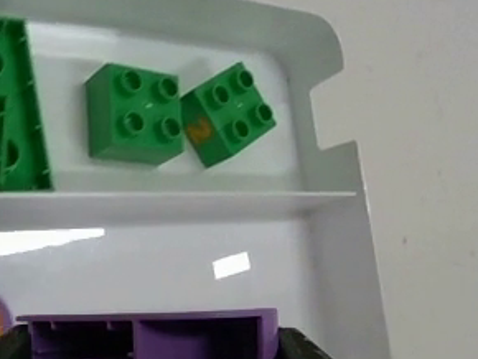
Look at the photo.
Operator: Can you tell whether the green brick near (134, 109) is broader than 20 mm? Return a boolean.
Robot: True
Operator: how far away is the green lego near (226, 109) from the camera in this shot
A rough figure will do.
Robot: The depth is 266 mm.
